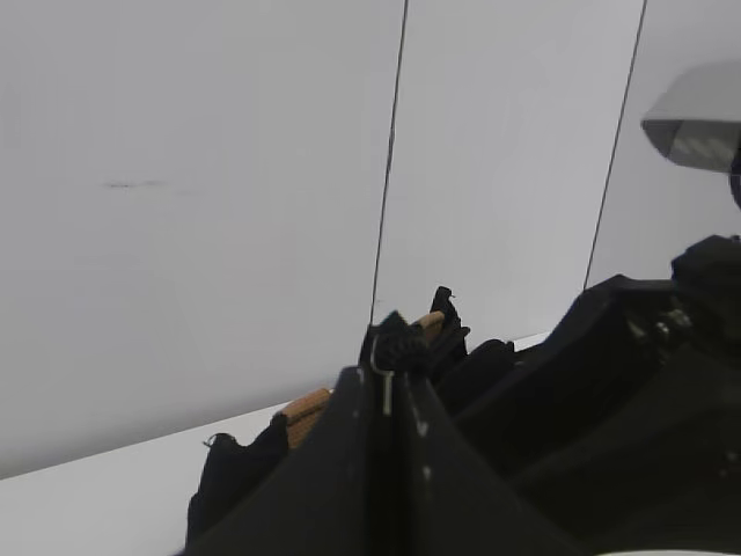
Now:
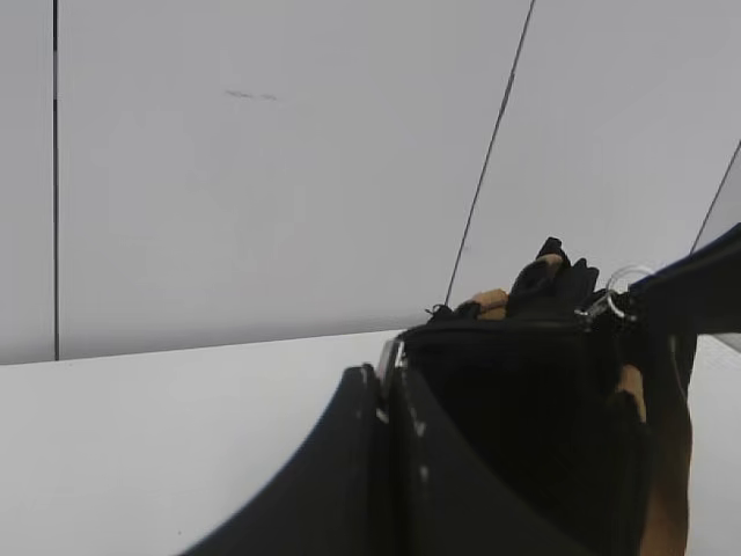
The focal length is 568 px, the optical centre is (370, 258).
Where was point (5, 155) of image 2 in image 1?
out of view
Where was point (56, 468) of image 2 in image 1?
out of view
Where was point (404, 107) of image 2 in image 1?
[293, 175]
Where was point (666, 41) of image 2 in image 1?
[526, 87]
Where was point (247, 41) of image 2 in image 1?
[121, 132]
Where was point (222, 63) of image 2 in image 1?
[98, 156]
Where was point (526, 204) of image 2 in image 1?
[427, 250]
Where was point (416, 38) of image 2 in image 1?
[293, 111]
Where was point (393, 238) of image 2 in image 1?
[302, 302]
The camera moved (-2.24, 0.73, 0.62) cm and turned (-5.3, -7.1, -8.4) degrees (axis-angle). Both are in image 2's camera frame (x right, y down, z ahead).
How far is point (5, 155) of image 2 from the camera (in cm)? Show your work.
In image 1: out of view, so can't triangulate
Estimated depth ≈ 41.3 cm
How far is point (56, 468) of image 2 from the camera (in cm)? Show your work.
In image 1: out of view, so can't triangulate
Estimated depth ≈ 37.9 cm
